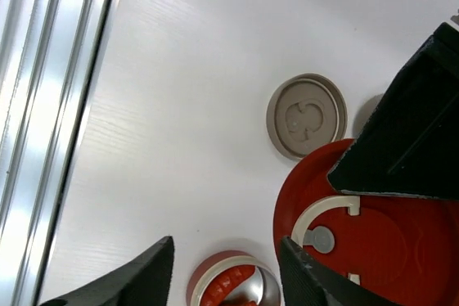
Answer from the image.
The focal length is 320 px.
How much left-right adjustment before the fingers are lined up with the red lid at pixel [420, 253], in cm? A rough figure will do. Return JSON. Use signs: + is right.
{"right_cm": 9}
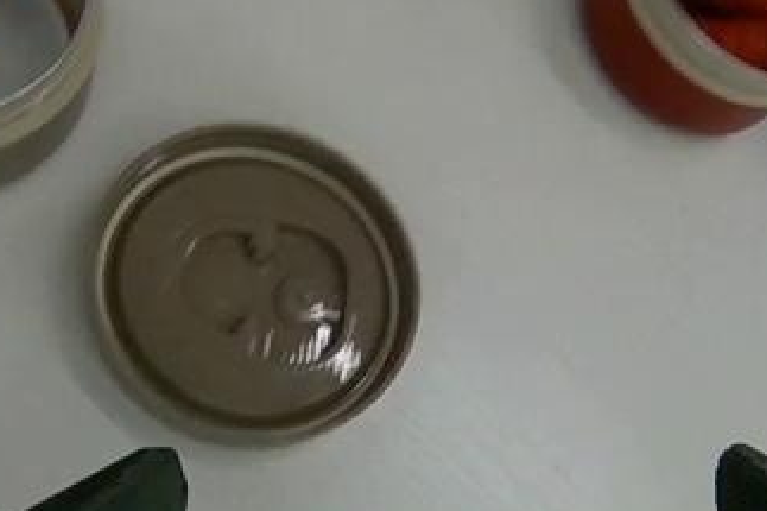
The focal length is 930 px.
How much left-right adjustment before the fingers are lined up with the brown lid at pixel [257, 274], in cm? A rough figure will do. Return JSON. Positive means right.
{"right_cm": -7}
